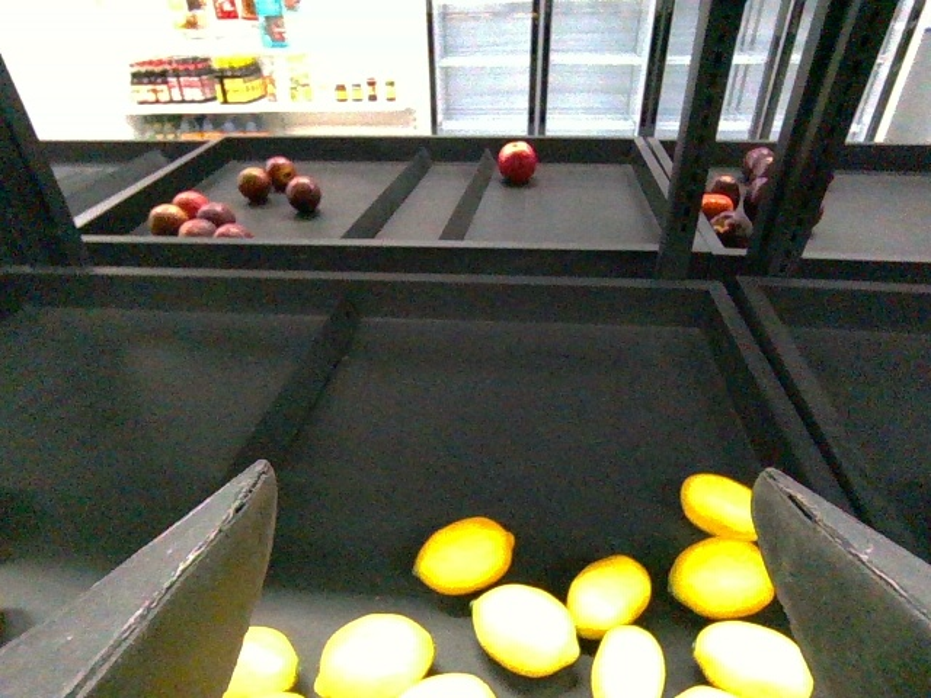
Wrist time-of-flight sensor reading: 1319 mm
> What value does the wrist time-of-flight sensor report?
1319 mm.
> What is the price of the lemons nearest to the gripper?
The price of the lemons cannot be determined from the photo.
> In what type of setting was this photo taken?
A grocery store.
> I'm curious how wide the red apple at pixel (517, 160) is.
About 0.10 metres.
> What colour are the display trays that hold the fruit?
Black.
